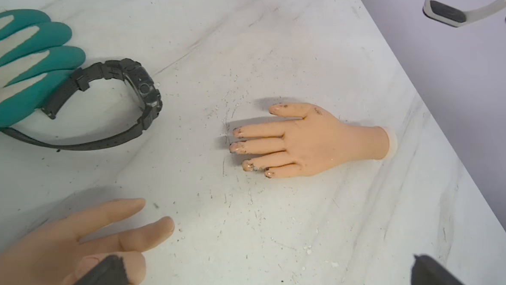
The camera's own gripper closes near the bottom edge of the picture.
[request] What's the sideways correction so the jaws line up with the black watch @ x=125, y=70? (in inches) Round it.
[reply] left 5 inches
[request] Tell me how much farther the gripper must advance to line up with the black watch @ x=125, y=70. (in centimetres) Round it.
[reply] 20 centimetres
